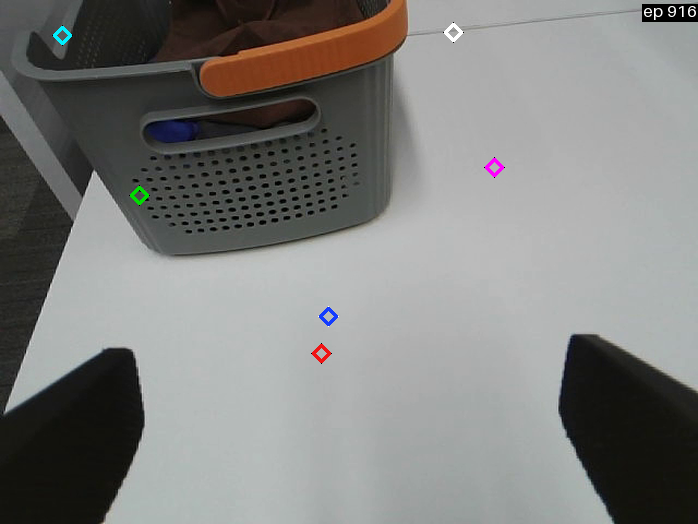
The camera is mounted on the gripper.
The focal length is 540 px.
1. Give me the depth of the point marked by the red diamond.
40.5 cm
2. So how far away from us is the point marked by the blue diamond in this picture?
42.7 cm
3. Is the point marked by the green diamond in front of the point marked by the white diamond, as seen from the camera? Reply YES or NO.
YES
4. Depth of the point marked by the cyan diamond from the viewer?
43.7 cm
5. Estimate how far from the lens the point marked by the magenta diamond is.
52.4 cm
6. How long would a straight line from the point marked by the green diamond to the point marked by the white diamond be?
47.7 cm
